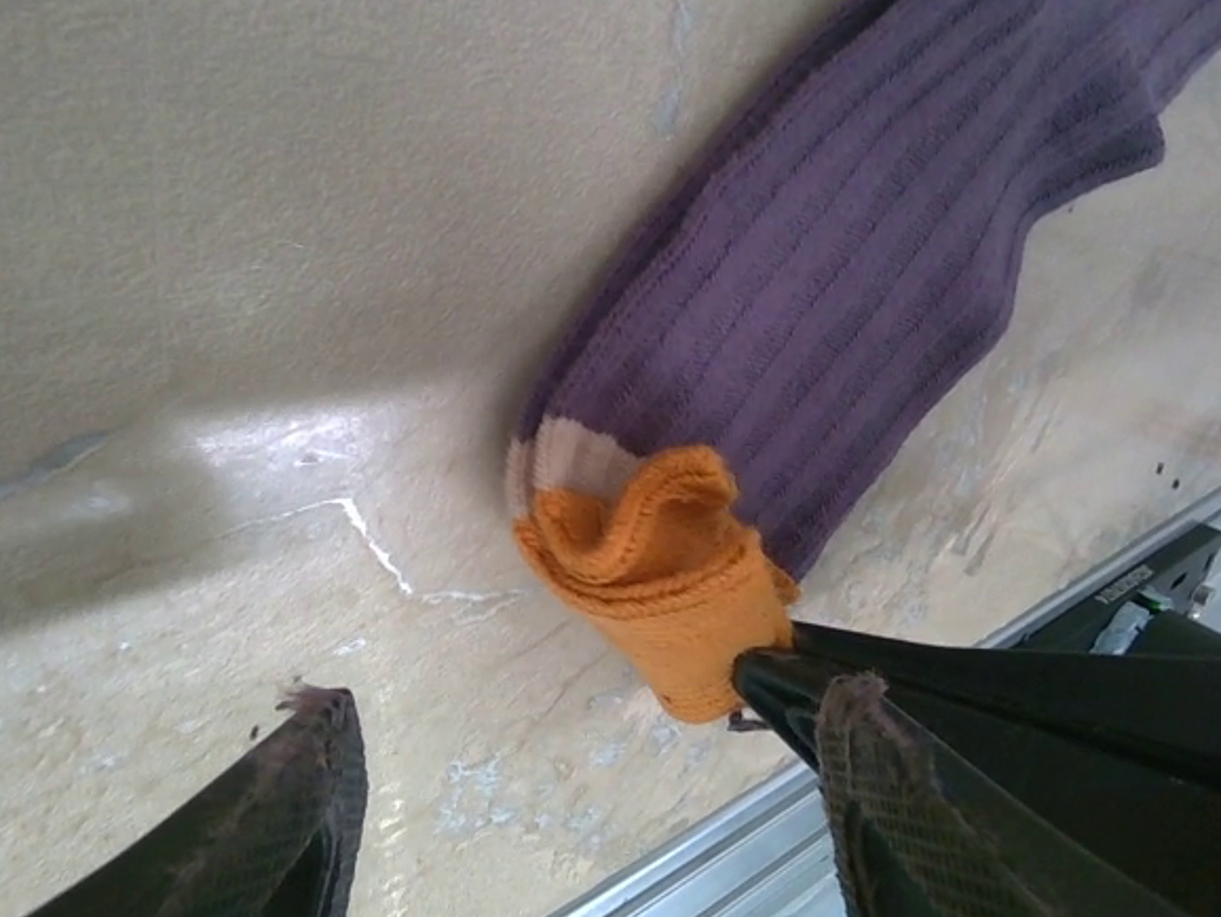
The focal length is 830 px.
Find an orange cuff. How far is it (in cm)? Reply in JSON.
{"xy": [672, 577], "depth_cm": 12.9}
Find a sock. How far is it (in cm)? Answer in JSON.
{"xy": [793, 309], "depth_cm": 14.7}
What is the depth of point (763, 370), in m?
0.148
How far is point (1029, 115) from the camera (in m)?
0.162
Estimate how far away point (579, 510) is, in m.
0.129
